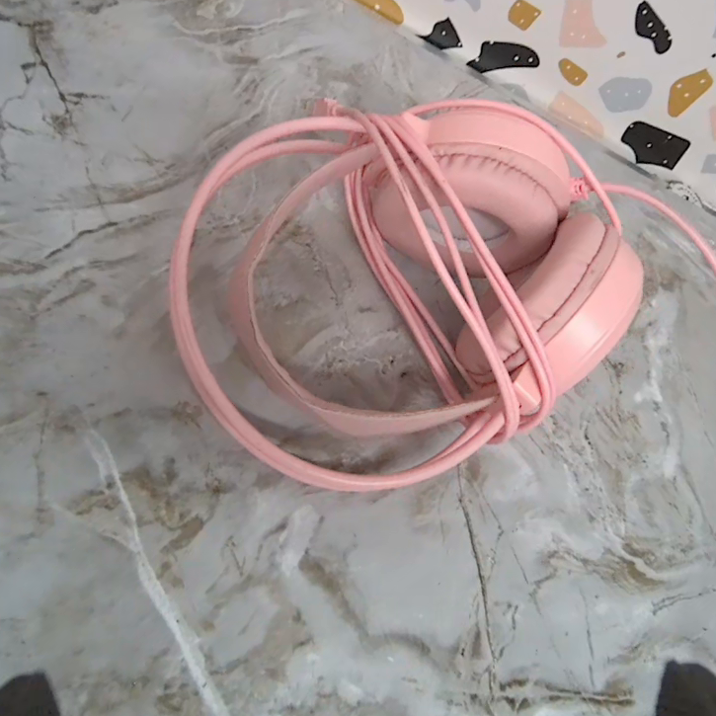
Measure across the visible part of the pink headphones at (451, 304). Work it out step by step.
Physical size ≈ 15.8 cm
Edges: (368, 114), (509, 437)
Apparent size = √((509 − 368)² + (437 − 114)²) = 352 px
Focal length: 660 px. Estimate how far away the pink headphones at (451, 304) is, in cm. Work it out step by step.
Depth = focal length × physical size / apparent size = 660 × 15.8 / 352 = 29.6 cm
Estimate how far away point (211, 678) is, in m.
0.26
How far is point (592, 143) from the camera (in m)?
0.53
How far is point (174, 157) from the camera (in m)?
0.35
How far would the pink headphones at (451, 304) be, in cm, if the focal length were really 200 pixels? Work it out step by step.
Depth = focal length × physical size / apparent size = 200 × 15.8 / 352 = 9.0 cm
